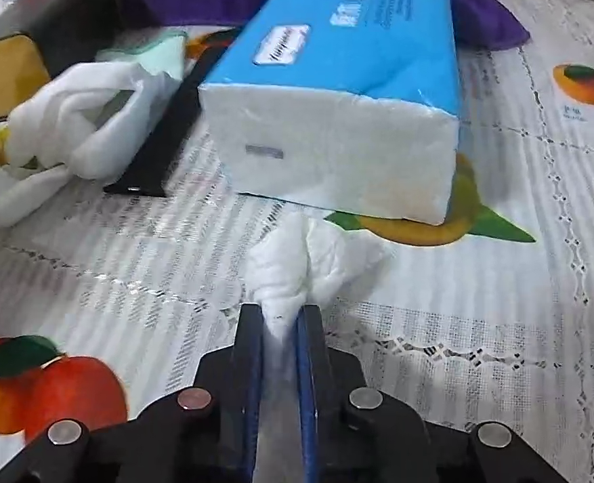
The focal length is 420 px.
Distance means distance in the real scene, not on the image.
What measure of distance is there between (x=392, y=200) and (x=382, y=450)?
0.101 meters

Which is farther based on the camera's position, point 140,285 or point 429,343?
point 140,285

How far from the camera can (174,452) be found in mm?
65

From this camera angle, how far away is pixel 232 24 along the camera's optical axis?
0.271 metres

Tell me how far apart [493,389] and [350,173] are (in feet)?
0.293

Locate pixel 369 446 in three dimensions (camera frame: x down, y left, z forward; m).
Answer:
(0.040, -0.014, 0.074)

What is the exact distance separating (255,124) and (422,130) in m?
0.057

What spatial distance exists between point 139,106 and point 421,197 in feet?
0.442

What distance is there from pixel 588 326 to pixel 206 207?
0.158 meters

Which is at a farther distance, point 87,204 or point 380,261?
point 87,204

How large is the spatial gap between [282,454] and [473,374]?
64mm

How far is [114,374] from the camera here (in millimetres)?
129

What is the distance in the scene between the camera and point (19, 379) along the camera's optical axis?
0.416 ft

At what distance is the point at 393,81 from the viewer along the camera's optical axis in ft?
0.402

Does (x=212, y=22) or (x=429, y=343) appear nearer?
(x=429, y=343)

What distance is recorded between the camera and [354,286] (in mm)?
143

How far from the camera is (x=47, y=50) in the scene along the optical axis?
20.0 cm

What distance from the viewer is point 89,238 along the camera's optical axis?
164 mm

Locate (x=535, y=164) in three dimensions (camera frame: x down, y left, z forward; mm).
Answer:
(-34, -113, 172)

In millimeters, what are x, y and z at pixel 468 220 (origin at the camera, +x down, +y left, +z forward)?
(-8, -68, 156)

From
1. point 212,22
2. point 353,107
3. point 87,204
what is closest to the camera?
point 353,107

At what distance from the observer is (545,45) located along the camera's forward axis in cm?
23.8

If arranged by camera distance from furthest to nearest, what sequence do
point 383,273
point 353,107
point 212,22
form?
point 212,22
point 383,273
point 353,107
